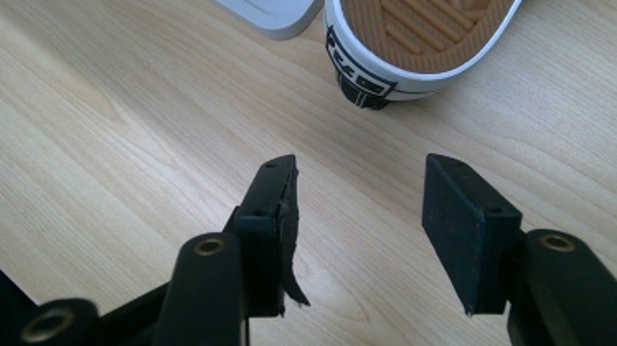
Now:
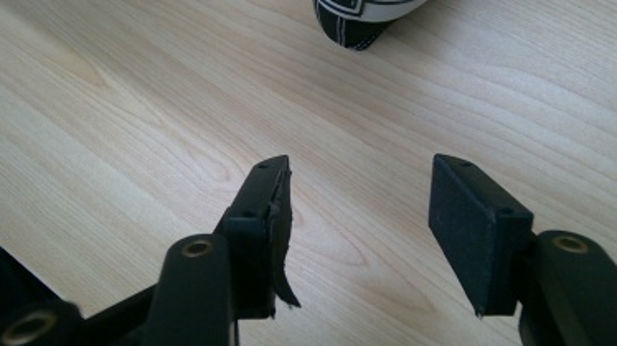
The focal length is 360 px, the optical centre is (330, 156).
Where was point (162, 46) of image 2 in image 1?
[179, 86]
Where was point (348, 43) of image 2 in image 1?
[365, 105]
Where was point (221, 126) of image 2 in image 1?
[234, 171]
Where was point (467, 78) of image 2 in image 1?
[476, 147]
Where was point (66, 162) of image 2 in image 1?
[76, 193]
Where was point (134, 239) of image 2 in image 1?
[141, 277]
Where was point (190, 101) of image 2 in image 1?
[204, 144]
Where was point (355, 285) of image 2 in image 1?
[356, 340]
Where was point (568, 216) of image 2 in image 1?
hidden
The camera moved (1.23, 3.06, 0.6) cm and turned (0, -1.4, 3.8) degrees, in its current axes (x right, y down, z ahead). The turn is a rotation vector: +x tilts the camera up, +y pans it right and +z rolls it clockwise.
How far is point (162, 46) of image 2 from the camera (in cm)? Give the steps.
Match in image 1: (179, 86)
Lens distortion: small
Corrected for the turn = (179, 86) rotated by (0, 1.4, -3.8) degrees = (185, 96)
Disparity in y = 96 - 46 = 50 px
Pixels from centre = 96 - 156 = -60 px
Depth = (focal length * move down - pixels from centre * move ahead) / disparity = (360 * 3.06 - (-60) * 0.6) / 50 = (1101.6 - (-36)) / 50 = 1137.6 / 50 = 22.8 cm
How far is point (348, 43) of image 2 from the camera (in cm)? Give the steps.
Match in image 1: (365, 105)
Lens distortion: small
Corrected for the turn = (365, 105) rotated by (0, 1.4, -3.8) degrees = (370, 102)
Disparity in y = 102 - 43 = 59 px
Pixels from centre = 102 - 156 = -54 px
Depth = (focal length * move down - pixels from centre * move ahead) / disparity = (360 * 3.06 - (-54) * 0.6) / 59 = (1101.6 - (-32.4)) / 59 = 1134 / 59 = 19.2 cm
